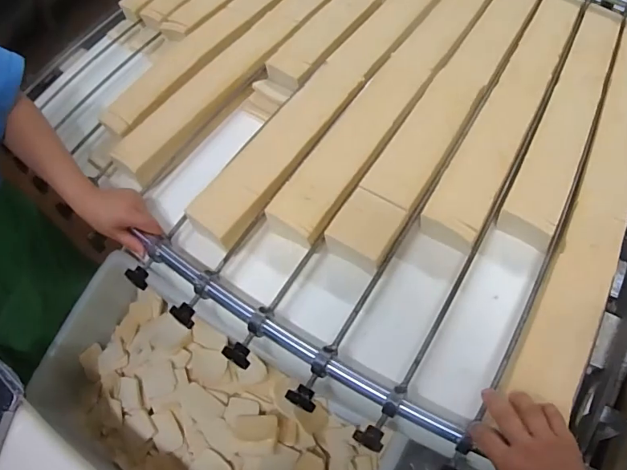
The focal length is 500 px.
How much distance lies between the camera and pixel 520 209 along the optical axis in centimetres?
60.0

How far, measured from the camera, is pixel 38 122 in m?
0.682

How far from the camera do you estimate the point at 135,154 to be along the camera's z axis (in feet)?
2.462

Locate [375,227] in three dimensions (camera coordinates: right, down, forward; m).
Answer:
(0.078, -0.010, 0.615)

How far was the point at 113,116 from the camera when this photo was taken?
2.615ft

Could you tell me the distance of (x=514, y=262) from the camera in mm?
611

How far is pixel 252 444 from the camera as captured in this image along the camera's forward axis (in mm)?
773

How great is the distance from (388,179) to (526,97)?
0.867ft

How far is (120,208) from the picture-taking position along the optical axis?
66.5cm

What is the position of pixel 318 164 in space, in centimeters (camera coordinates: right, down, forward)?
(0.6, -9.6, 68.2)

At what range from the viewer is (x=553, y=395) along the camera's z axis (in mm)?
465

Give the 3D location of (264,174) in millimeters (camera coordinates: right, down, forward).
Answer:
(-70, -83, 688)

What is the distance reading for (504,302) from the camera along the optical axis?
60.0cm
